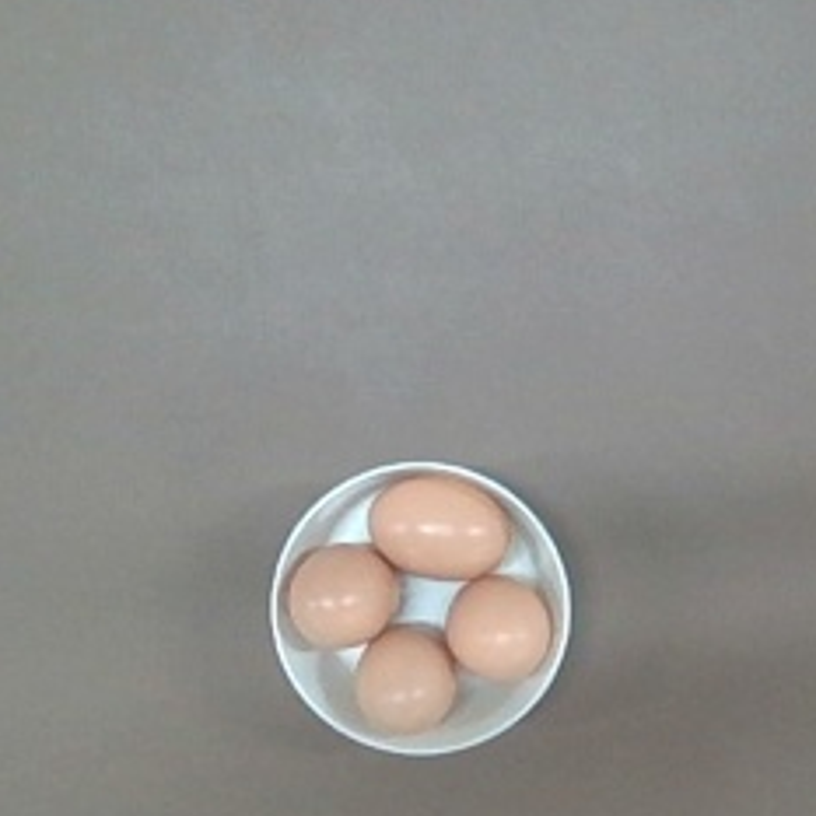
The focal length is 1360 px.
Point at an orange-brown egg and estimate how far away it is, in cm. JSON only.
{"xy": [495, 621], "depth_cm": 54.1}
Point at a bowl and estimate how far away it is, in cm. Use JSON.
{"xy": [488, 709], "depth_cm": 55.4}
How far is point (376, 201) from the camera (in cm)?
55.9
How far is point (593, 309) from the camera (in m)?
0.57
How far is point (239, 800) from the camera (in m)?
0.60
